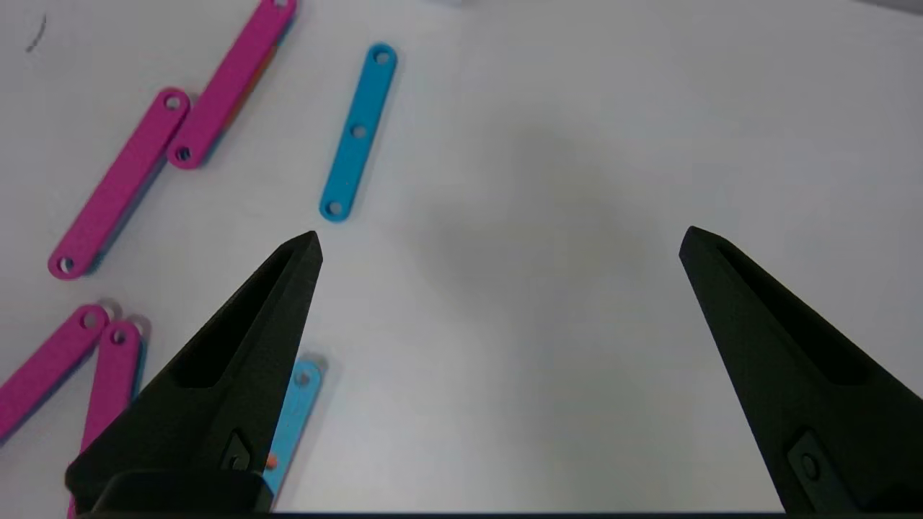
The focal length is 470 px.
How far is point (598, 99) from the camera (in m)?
0.311
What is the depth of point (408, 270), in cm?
29.2
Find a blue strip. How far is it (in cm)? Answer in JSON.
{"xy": [360, 128], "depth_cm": 29.3}
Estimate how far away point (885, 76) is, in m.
0.322
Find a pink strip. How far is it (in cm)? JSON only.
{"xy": [84, 240], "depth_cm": 27.2}
